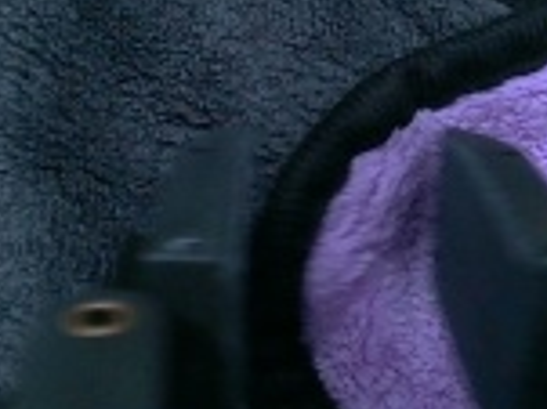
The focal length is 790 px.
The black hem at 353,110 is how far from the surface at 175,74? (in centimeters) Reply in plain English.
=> That's roughly 2.7 cm.
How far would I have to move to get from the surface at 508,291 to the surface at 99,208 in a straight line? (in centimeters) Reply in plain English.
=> It's about 5.1 cm.
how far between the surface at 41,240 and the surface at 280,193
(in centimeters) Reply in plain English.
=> It comes to 3.0 cm.
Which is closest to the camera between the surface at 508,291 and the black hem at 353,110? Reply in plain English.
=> It looks like the surface at 508,291 is nearer.
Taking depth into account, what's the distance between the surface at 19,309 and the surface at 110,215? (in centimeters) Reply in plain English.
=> Roughly 1.6 cm.
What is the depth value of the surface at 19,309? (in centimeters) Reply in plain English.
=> I'd estimate 9.4 cm.
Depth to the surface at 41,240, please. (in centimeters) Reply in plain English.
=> I'd say 9.7 cm.
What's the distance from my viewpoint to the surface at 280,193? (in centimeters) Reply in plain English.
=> 9.6 cm from the camera.
